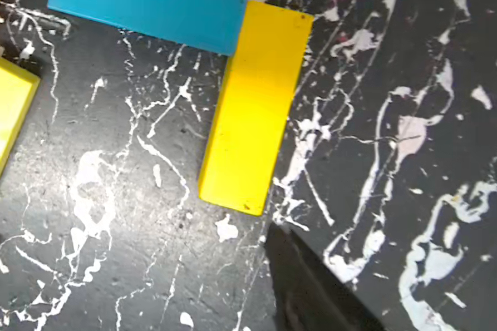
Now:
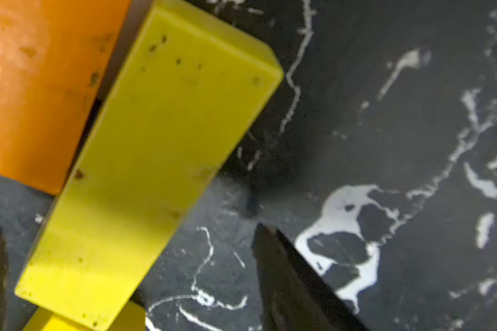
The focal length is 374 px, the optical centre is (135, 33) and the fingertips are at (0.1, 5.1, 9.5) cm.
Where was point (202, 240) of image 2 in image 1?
[24, 193]
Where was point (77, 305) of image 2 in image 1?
out of view
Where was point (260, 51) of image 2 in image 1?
[25, 75]
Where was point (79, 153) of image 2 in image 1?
out of view
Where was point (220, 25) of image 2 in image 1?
[11, 66]
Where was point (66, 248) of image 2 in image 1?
out of view
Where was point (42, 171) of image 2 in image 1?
out of view
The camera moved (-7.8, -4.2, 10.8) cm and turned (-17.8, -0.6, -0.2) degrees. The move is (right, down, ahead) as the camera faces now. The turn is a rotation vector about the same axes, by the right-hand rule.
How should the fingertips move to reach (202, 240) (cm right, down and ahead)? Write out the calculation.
Match in image 1: (24, 193)
Lens distortion: small
Without the rotation = (24, 193) rotated by (17.8, 0.6, 0.2) degrees = (36, 67)
Shift in y = 67 - 240 = -173 px
Pixels from centre = 67 - 33 = 34 px
Depth = (focal length · move down - pixels from centre · move ahead) / shift = (374 · (-4.2) - 34 · 10.8) / (-173) = (-1570.8 - 367.2) / (-173) = -1938 / (-173) = 11.2 cm
Right of the camera ≈ 2.0 cm
Down from the camera ≈ 5.8 cm
Offset = (right, down, depth) - fingertips = (2.0, 5.8, 11.2) - (0.1, 5.1, 9.5) = (1.9, 0.7, 1.7) cm
Between the fingers? maybe
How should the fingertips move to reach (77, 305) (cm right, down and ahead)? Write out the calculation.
Match in image 1: out of view, so can't triangulate
Estimated depth ≈ 10.3 cm
Right of the camera ≈ -1.6 cm
Down from the camera ≈ 7.0 cm
Offset = (right, down, depth) - fingertips = (-1.6, 7.0, 10.3) - (0.1, 5.1, 9.5) = (-1.7, 1.9, 0.8) cm
Between the fingers? no
